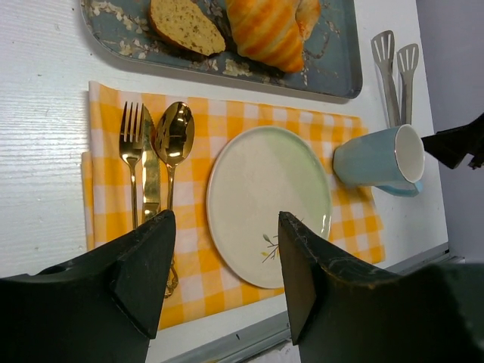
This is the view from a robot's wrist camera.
fingertip-to-plate at <268, 200> distance:
24.7cm.
fingers to the croissant at <265, 26> forward along the tool axis:
27.5cm.
the croissant at <265, 26> lateral displacement from the gripper axis:
3.7cm to the right.
